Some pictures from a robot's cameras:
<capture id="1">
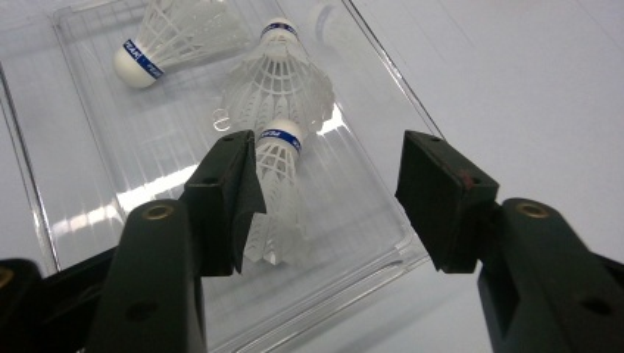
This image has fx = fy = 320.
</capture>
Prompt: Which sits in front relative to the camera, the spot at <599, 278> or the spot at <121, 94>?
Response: The spot at <599, 278>.

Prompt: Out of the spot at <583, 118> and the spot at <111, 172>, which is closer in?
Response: The spot at <111, 172>.

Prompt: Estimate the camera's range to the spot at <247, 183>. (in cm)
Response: 10.0 centimetres.

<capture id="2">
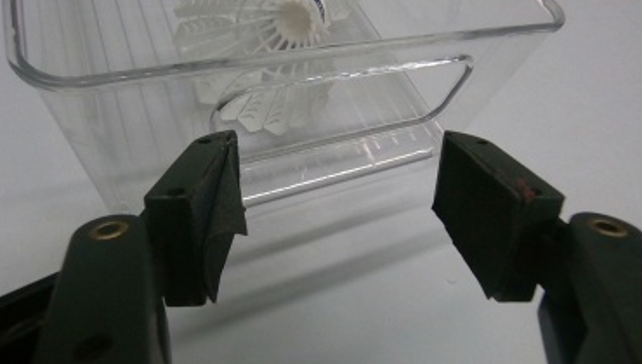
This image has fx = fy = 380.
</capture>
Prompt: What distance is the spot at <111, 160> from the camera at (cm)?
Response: 9.7 centimetres.

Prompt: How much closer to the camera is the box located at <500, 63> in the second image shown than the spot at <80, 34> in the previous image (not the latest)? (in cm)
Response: 9.0 centimetres.

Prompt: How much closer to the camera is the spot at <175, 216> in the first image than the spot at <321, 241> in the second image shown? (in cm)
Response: 7.8 centimetres.

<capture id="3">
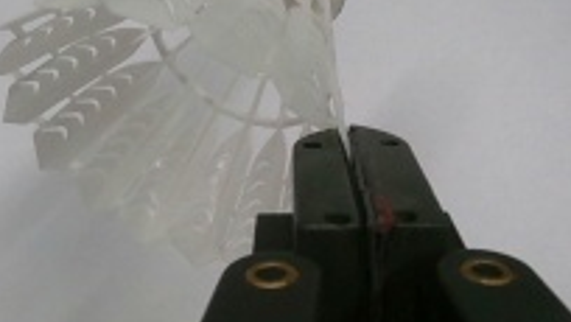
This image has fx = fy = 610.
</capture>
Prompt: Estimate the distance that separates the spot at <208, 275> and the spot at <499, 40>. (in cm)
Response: 14.4 centimetres.

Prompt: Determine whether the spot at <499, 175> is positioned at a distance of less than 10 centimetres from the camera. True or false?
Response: False.

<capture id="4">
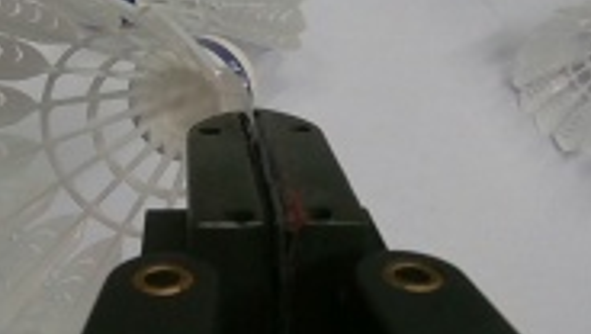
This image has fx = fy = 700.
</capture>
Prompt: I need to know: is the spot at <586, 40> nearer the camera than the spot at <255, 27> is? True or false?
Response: False.

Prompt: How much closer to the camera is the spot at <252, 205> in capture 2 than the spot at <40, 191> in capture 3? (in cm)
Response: 4.8 centimetres.

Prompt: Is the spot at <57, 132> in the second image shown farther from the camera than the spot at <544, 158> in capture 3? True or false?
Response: False.

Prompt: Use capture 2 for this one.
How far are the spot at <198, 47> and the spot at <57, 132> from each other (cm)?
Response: 7.2 centimetres.

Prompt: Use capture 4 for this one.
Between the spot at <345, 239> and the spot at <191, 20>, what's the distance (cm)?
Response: 17.3 centimetres.

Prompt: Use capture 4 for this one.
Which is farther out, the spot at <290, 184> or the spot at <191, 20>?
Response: The spot at <191, 20>.

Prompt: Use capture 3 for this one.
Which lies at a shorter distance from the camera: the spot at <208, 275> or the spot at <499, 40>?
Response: The spot at <208, 275>.

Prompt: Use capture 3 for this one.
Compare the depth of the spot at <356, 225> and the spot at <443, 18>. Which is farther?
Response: The spot at <443, 18>.

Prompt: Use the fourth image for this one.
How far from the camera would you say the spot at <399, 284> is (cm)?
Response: 7.8 centimetres.

